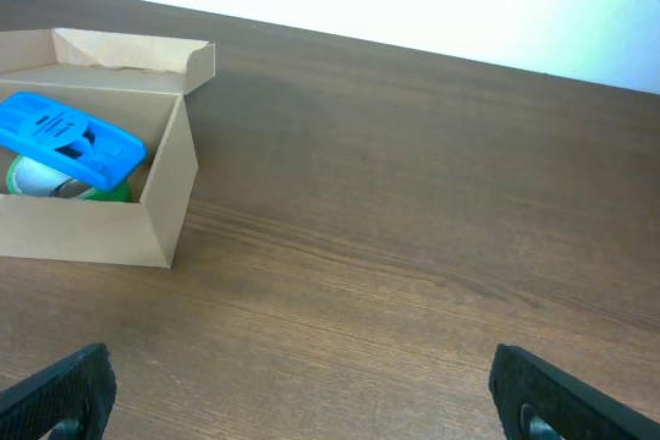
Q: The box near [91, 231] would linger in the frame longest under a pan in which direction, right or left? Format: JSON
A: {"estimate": "left"}
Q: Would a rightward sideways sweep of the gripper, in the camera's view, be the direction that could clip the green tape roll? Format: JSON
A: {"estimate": "no"}
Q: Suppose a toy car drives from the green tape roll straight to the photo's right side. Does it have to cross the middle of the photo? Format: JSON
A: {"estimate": "yes"}
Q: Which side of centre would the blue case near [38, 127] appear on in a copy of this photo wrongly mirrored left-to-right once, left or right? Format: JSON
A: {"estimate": "right"}
